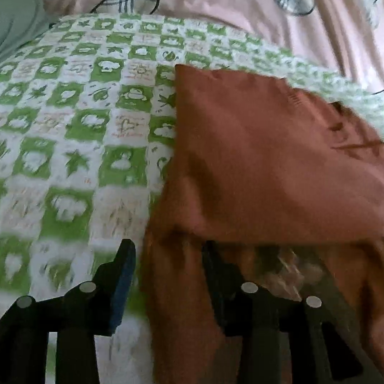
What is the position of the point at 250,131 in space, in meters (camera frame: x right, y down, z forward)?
(0.056, -0.055, 0.195)

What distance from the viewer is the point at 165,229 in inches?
5.76

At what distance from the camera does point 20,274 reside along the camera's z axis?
0.357ft

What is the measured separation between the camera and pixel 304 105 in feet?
0.930

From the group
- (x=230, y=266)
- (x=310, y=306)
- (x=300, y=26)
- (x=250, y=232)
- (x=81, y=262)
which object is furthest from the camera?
(x=300, y=26)

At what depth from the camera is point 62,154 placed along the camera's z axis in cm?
16.6

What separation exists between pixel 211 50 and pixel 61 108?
0.814 feet

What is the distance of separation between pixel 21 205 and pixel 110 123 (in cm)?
11.4

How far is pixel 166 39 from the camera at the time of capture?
0.285m

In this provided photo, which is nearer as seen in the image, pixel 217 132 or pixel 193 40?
pixel 217 132

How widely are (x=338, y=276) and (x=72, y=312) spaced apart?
218 millimetres

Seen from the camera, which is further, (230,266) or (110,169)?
(110,169)

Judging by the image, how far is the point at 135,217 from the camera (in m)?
0.157

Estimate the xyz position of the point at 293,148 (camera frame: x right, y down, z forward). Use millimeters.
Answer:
(100, -42, 198)

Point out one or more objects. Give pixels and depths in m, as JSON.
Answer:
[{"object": "rust-coloured garment", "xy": [277, 163], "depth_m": 0.179}, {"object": "green checked cloth", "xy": [37, 149], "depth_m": 0.161}, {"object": "green-and-white checked cloth", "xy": [87, 149], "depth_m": 0.176}]

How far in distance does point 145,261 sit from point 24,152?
145 mm

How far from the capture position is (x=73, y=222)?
0.141 m

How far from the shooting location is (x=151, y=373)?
10.2 centimetres
